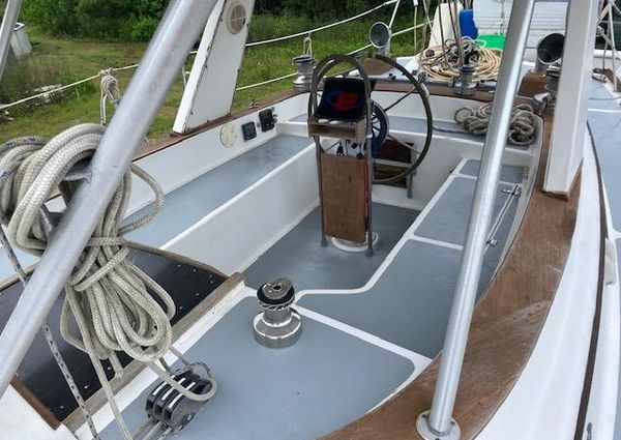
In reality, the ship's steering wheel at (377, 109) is 0.70 meters wide.
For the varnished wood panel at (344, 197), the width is 0.22 meters.
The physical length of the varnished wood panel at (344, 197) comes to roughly 0.42 meters.
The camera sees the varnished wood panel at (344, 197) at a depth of 2.98 meters.
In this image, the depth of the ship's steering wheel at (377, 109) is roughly 2.99 meters.
